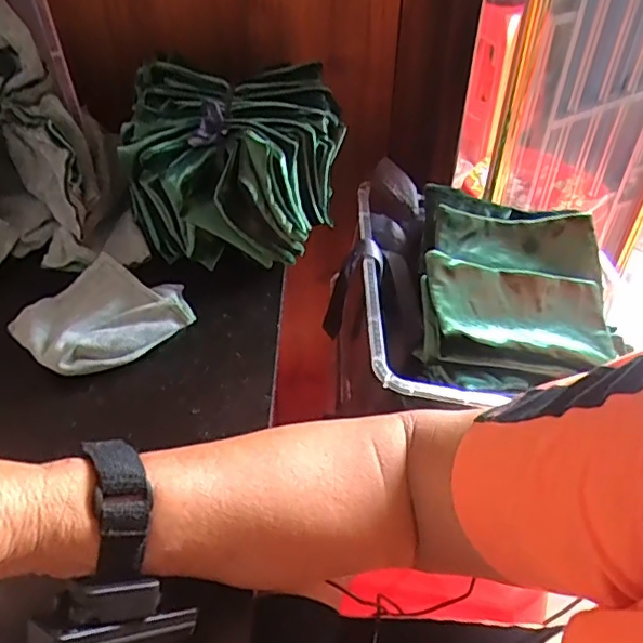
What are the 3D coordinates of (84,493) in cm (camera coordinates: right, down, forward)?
(-10.4, 7.6, 26.6)

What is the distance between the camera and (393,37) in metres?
0.641

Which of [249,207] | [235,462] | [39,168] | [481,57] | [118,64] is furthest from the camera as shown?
[481,57]

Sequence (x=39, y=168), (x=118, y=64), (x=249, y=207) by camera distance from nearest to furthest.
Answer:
(x=249, y=207), (x=39, y=168), (x=118, y=64)

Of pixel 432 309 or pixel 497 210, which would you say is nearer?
pixel 432 309

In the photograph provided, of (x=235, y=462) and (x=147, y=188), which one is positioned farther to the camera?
(x=147, y=188)

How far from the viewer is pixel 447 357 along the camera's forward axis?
0.469 metres

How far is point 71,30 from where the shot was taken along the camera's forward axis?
1.839 feet

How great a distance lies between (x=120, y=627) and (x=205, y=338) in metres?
0.237

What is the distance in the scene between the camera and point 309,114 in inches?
19.86

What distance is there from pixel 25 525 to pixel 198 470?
0.262ft

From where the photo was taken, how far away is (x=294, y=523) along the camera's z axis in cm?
30.5

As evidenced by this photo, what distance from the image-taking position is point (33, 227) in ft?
1.745

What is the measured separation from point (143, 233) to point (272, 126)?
0.148 metres

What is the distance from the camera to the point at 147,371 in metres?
0.442

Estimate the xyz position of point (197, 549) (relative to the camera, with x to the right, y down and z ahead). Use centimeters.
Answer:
(-5.9, 10.9, 28.7)

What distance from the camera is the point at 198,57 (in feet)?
2.012

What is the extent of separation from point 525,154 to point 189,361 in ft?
3.165

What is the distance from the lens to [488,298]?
1.682 feet

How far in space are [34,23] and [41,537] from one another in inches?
16.14

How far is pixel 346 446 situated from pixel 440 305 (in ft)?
0.605

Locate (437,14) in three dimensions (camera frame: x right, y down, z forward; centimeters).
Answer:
(11.4, -30.0, 58.9)
